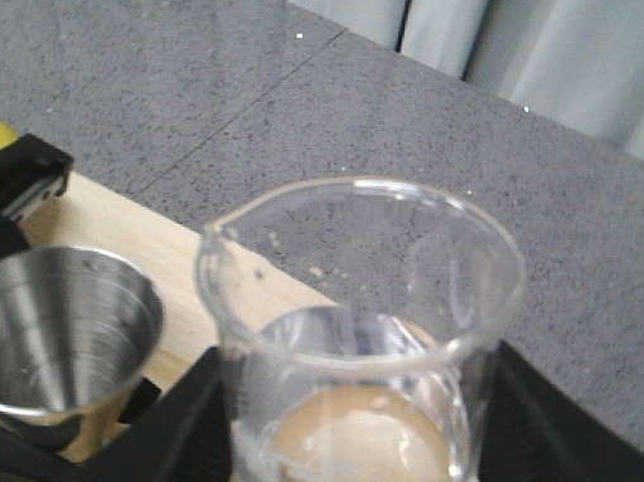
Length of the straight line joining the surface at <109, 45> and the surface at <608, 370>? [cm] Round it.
42 cm

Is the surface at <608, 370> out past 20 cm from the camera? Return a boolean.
true

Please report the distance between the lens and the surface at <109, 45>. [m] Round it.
0.49 m

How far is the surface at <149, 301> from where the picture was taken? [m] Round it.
0.16 m

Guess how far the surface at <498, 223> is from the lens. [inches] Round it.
16 in

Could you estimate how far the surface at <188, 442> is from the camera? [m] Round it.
0.09 m

